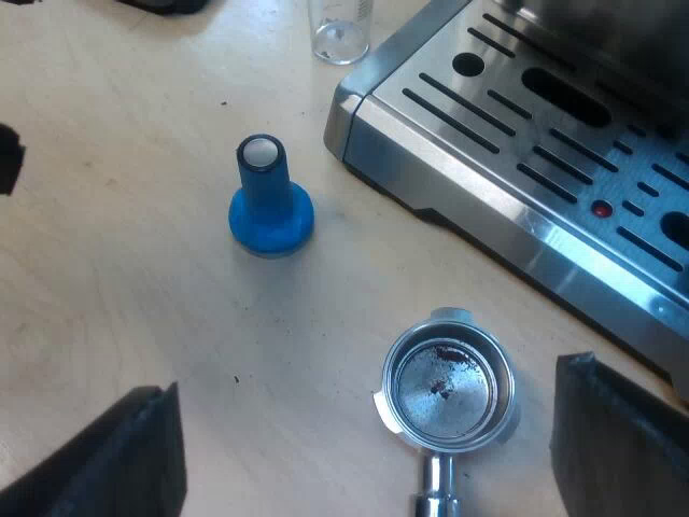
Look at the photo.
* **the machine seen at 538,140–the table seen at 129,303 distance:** 24.6cm
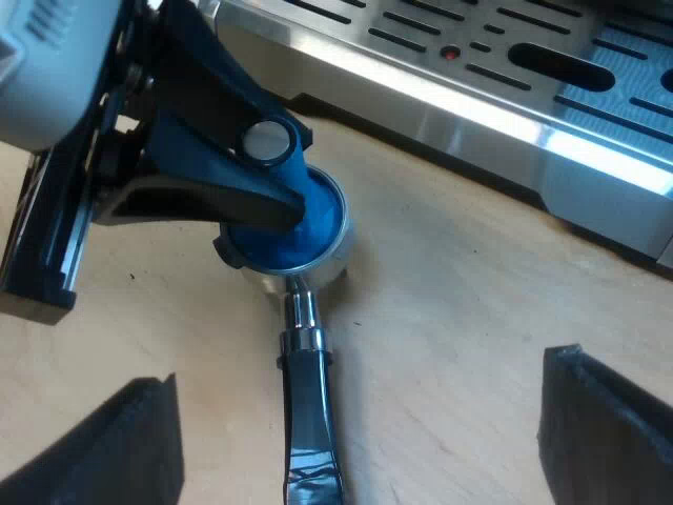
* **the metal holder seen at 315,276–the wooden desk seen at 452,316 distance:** 8.1cm
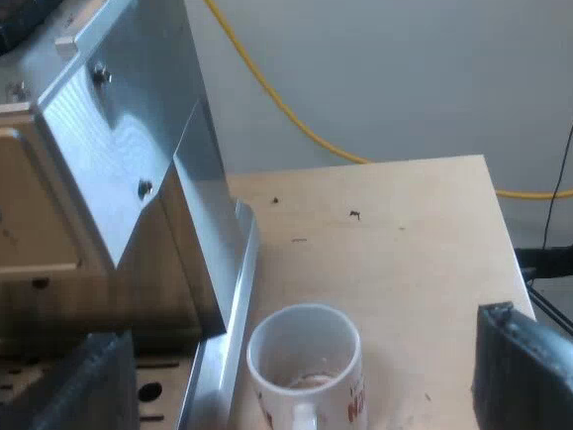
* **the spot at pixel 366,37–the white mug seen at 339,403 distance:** 73.1cm
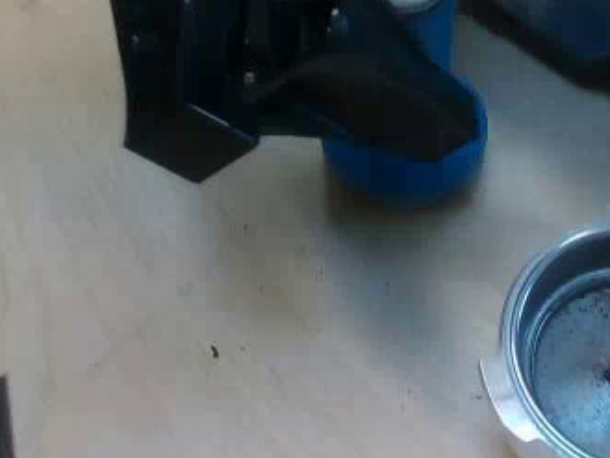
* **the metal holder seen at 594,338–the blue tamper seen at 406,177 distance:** 8.2cm
